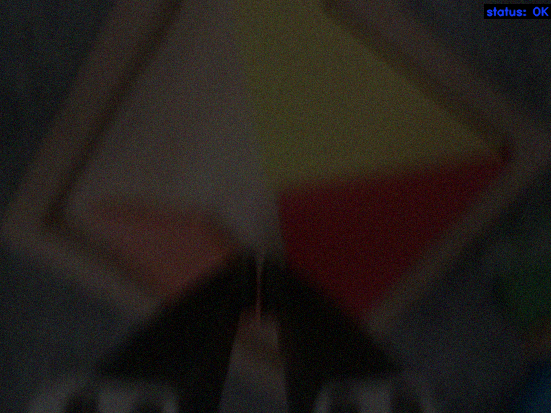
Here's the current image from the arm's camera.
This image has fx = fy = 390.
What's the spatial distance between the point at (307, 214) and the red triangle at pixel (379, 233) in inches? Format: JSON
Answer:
{"value_in": 0.9}
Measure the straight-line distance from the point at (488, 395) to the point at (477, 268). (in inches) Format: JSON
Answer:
{"value_in": 2.2}
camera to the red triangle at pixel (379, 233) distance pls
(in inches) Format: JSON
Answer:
{"value_in": 4.7}
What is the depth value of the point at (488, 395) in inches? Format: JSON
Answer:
{"value_in": 5.9}
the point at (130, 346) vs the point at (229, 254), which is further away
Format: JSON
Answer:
{"value": "point at (229, 254)"}
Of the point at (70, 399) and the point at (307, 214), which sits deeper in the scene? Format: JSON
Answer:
{"value": "point at (307, 214)"}
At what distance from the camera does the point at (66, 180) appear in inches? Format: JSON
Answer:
{"value_in": 4.8}
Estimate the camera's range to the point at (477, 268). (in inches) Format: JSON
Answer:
{"value_in": 5.3}
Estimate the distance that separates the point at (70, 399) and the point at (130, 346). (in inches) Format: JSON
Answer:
{"value_in": 0.7}
